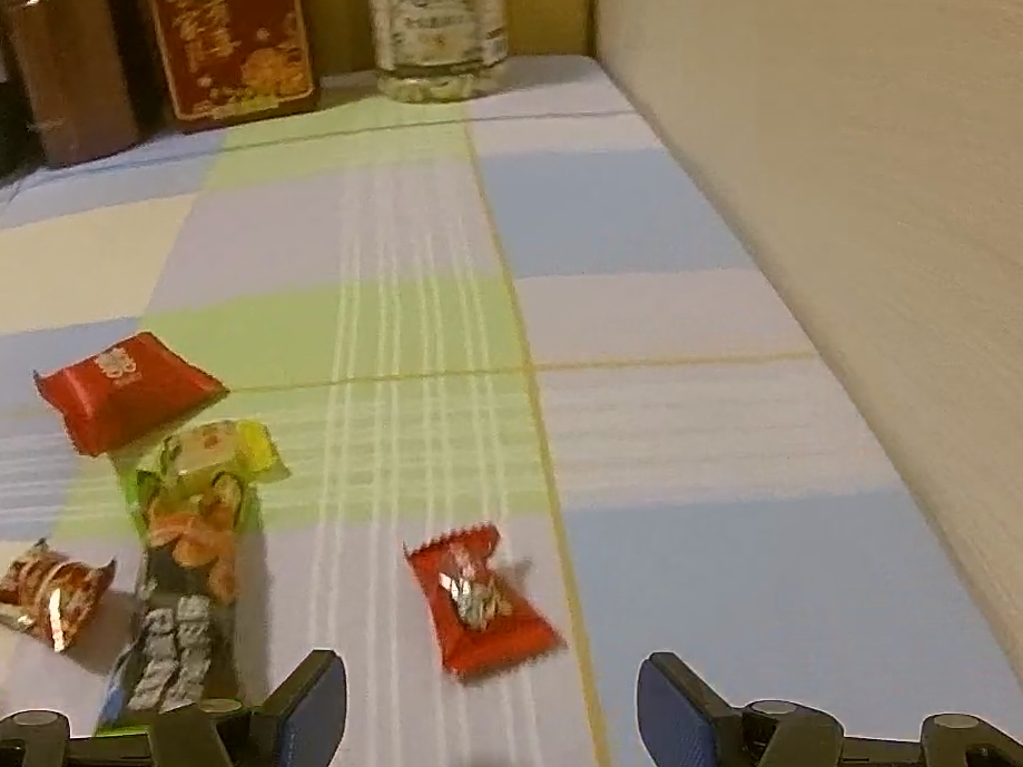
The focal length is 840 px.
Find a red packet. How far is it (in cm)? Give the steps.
Position in the image: (489, 626)
Edges: (461, 530), (505, 664)
Size in the image = sqrt((505 - 461)^2 + (664 - 530)^2) = 141 px
Actual size: about 3.9 cm
Depth = focal length * actual size / size in the image = 840 * 3.9 / 141 = 23.2 cm
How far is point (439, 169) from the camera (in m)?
0.469
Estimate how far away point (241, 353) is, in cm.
34.1
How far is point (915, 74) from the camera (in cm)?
22.1
